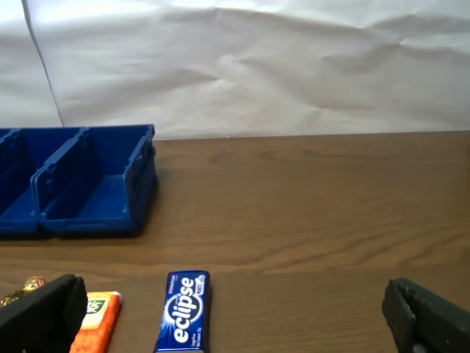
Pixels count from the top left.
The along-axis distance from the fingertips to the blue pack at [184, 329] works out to 9 cm.
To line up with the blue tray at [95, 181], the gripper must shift left.
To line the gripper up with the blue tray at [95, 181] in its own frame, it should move 21 cm to the left and 15 cm down.
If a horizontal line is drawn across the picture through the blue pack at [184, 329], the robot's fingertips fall above it.
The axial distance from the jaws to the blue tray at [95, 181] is 33 cm.
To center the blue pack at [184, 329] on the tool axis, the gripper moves 4 cm to the left and 15 cm down.
